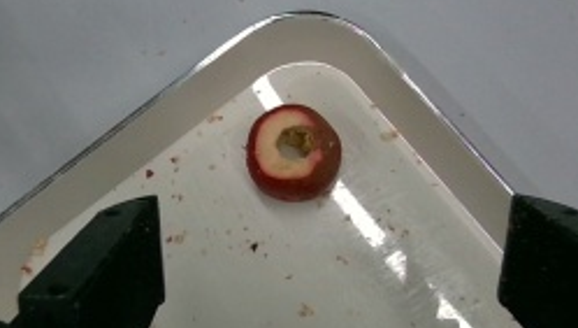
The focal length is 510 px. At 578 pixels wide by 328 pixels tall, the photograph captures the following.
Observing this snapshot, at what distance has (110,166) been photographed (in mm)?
161

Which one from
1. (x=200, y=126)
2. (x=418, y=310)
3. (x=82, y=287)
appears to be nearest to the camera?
(x=82, y=287)

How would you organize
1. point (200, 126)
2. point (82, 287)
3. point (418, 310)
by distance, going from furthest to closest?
point (200, 126) > point (418, 310) > point (82, 287)

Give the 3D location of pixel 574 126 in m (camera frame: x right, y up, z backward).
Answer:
(0.092, 0.012, -0.163)

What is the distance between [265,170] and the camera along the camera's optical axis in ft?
0.479

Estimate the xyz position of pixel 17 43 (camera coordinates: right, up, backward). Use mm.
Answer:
(-101, 45, -188)

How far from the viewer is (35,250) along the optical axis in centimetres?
16.4

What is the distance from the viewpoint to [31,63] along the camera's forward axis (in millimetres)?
185

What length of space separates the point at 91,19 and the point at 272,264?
112mm

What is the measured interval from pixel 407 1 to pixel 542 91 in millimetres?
55

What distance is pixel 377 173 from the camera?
16.1cm

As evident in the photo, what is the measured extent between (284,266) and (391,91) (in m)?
0.064

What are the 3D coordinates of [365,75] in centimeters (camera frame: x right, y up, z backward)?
(2.5, 2.8, -16.4)

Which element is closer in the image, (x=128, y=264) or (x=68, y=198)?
(x=128, y=264)

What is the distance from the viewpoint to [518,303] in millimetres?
93

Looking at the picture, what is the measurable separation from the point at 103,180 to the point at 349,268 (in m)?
0.084

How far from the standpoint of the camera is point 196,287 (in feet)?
0.514

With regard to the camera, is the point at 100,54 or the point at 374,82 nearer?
the point at 374,82

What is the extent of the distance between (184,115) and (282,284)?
0.064 m

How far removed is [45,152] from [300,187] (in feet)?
0.309

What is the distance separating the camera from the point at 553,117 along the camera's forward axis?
16.4 centimetres

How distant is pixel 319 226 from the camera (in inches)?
6.23
